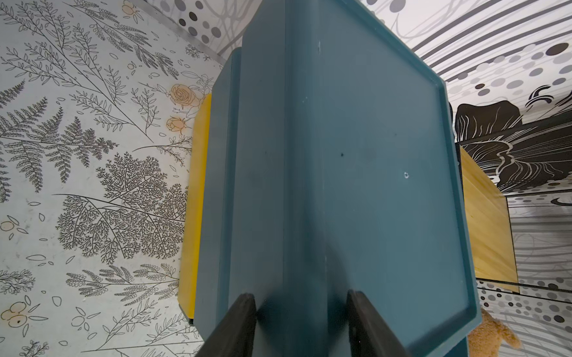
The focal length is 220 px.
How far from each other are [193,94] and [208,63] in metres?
0.05

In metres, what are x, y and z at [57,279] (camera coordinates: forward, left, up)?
(0.202, 0.200, -0.083)

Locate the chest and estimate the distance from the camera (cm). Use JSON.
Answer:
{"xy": [370, 150], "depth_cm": 13.3}

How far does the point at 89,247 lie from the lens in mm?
216

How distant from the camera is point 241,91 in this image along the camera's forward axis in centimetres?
15.2

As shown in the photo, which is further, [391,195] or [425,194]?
[425,194]

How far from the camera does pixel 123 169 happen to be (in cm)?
24.0

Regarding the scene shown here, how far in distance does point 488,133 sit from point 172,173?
0.52 metres

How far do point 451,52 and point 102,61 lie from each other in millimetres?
419

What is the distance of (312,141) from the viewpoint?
9.1cm

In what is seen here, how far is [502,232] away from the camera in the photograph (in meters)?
0.44

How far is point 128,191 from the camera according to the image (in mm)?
239

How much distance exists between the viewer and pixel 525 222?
608 mm

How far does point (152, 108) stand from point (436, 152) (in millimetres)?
304

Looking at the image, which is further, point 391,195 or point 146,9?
point 146,9

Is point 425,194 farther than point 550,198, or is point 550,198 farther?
point 550,198

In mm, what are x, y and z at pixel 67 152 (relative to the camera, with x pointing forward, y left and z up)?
(219, 207, 23)

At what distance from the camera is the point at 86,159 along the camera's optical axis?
22.5 centimetres
